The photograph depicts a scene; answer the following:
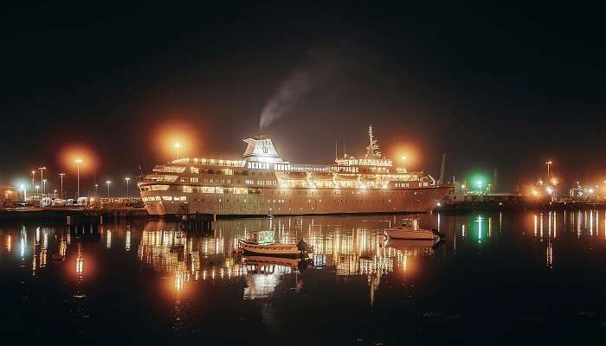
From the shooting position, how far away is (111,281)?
27.7m

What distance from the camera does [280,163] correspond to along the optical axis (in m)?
74.5

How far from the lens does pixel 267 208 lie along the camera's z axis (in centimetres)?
7294

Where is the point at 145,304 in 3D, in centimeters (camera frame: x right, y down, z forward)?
(-706, 590, 2280)

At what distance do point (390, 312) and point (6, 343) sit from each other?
14.7 meters

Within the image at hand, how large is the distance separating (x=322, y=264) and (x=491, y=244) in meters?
20.1

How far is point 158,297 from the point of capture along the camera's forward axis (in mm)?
23984

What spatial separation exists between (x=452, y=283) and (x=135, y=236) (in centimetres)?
3137

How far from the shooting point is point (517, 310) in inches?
888

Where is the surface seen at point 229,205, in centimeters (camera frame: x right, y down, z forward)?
(-1006, 446, 6975)

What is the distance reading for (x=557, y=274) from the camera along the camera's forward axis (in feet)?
101

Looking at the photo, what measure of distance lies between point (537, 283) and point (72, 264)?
28.6 metres

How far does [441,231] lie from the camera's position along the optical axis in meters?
57.4

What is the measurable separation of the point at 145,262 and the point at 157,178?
112ft

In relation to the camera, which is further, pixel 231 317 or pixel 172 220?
pixel 172 220

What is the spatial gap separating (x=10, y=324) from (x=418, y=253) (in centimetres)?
2759

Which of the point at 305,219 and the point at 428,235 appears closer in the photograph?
the point at 428,235

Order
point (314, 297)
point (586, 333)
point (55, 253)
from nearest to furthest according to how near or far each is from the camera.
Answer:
point (586, 333), point (314, 297), point (55, 253)

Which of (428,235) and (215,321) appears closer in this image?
(215,321)

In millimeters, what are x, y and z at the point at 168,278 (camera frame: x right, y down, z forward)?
(-7490, 5852, 28219)

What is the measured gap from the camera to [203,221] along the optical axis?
5791cm

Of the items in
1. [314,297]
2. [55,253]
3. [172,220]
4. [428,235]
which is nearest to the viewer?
[314,297]

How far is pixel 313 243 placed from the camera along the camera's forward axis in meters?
42.2
